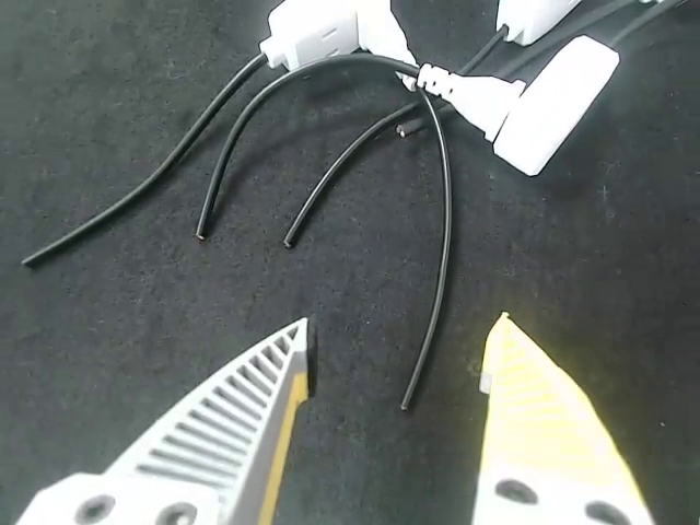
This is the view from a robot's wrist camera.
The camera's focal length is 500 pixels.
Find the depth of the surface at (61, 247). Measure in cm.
Its depth is about 20.1 centimeters.
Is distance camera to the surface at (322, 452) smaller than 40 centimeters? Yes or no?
Yes.
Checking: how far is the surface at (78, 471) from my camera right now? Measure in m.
0.171 meters or so.
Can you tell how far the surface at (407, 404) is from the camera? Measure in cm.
17.0 centimeters, roughly.
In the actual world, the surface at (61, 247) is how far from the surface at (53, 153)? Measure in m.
Somewhere around 0.046 meters.
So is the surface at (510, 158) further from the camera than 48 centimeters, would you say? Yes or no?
No.
